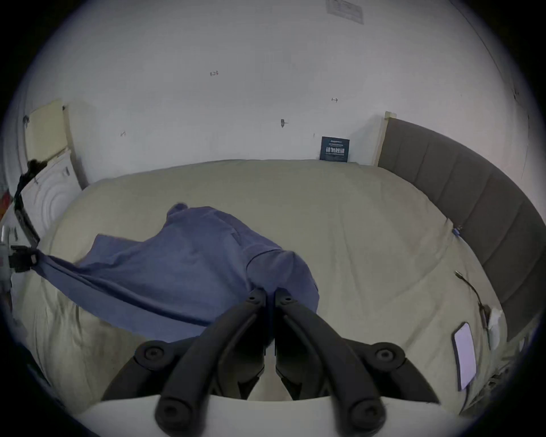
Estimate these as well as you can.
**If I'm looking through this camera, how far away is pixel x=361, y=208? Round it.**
Approximately 0.42 m.

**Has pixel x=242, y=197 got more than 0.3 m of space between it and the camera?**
Yes.

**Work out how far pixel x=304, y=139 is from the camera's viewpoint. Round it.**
Approximately 0.80 m.

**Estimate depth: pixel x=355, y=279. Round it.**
Approximately 0.26 m.

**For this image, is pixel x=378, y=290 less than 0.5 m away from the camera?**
Yes.

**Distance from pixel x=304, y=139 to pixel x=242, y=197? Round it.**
Approximately 0.56 m.

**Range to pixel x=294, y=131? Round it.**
Approximately 0.77 m.

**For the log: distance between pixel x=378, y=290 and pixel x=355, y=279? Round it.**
Approximately 0.05 m.

